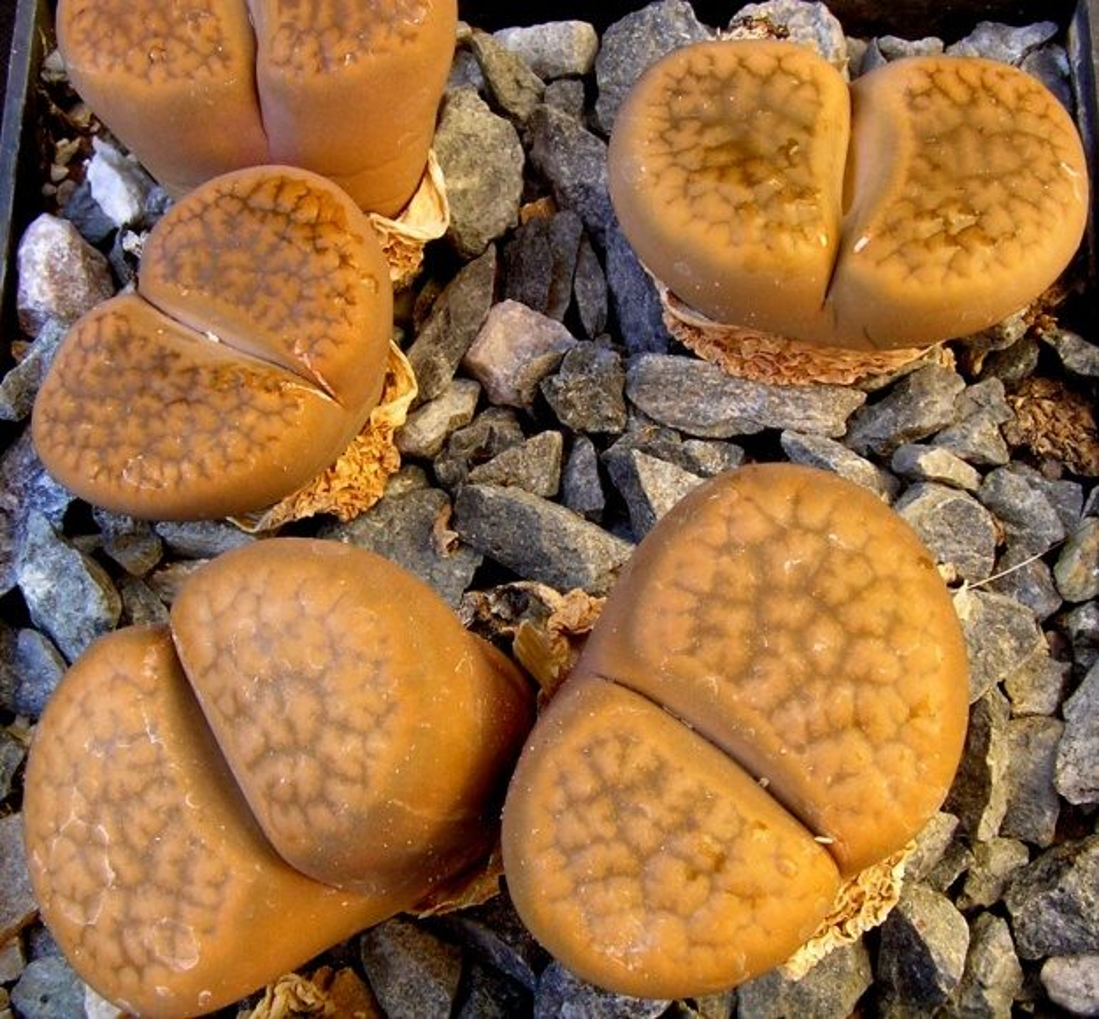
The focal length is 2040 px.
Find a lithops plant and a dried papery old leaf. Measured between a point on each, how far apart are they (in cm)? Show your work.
Lithops plant: at (736, 738), depth ≈ 10.0 cm
Dried papery old leaf: at (773, 350), depth ≈ 12.6 cm
Offset across the image ≈ 2.2 cm
Depth offset = 12.6 − 10.0 = 2.6 cm
Total distance = √(offset across the image² + depth offset²) = √(2.2² + 2.6²) = 3.4 cm
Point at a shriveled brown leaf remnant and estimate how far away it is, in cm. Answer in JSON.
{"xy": [353, 462], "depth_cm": 12.5}
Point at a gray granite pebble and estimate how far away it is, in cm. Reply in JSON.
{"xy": [732, 399], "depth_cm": 12.8}
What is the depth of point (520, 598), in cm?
12.2
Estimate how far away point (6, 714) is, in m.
0.129
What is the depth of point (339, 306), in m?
0.115
